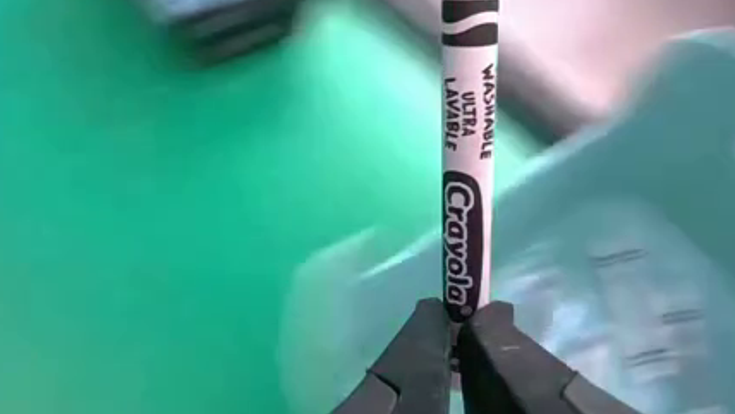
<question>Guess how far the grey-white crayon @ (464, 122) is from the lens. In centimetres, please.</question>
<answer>That's 8.7 centimetres.</answer>
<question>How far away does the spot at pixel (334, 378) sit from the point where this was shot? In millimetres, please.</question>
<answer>260 millimetres from the camera.</answer>
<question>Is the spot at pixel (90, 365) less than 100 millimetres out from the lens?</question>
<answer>No.</answer>
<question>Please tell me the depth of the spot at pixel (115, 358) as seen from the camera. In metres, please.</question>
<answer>The depth is 0.252 metres.</answer>
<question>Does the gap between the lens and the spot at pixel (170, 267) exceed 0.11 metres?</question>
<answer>Yes.</answer>
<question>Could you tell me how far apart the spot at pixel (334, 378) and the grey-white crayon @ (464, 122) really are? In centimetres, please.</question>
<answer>I'd say 19.9 centimetres.</answer>
